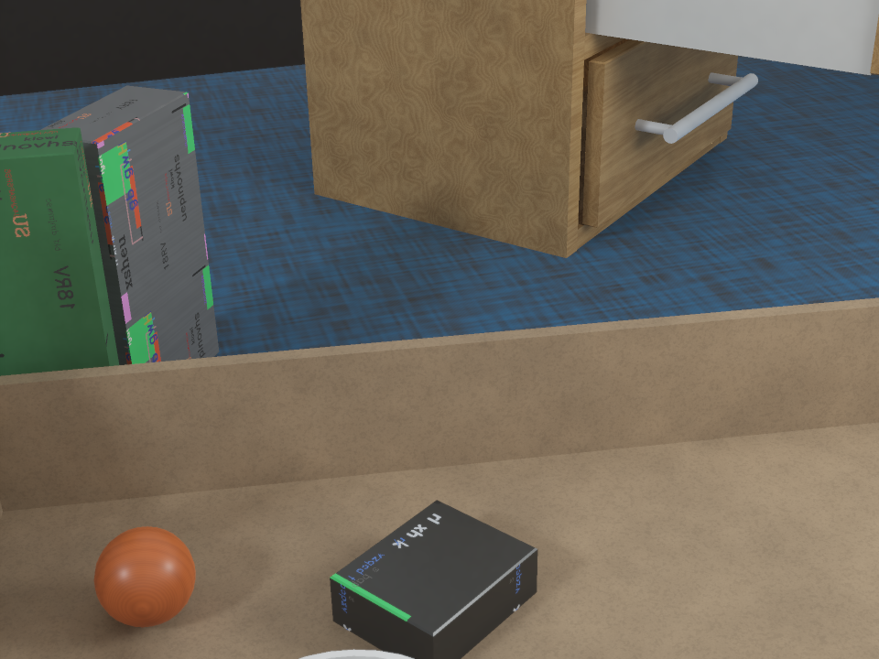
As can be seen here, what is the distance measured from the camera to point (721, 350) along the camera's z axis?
0.63 metres

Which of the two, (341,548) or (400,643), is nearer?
(400,643)

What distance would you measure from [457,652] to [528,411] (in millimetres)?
156

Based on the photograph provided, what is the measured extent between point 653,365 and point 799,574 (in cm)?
12.8

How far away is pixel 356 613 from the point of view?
1.723 feet

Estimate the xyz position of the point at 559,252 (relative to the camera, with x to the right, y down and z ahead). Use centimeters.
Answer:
(8.5, -5.4, 87.0)

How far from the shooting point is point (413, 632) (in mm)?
503

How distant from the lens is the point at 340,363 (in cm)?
60.5

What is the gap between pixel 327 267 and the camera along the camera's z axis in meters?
0.86

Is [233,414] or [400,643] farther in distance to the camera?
[233,414]

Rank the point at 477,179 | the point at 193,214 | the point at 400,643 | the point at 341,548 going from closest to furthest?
the point at 400,643
the point at 341,548
the point at 193,214
the point at 477,179

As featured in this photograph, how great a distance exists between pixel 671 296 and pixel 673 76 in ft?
0.64

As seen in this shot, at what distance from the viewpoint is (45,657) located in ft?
1.72

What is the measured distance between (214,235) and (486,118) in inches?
8.68

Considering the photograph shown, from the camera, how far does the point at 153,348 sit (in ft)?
2.26

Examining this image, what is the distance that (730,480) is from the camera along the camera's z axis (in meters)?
0.63

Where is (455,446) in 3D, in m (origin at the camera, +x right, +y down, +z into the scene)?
(0.008, 0.060, 0.638)

